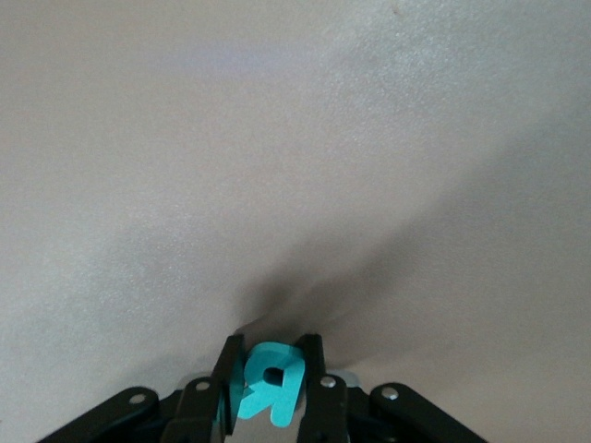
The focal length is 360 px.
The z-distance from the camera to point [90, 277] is 158 millimeters.
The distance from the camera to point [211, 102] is 145 millimeters.
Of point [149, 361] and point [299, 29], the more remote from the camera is point [149, 361].
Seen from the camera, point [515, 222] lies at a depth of 144 millimeters.
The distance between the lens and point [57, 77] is 147 millimeters.
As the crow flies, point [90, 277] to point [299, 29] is 138 millimeters.
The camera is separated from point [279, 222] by 150 millimeters.
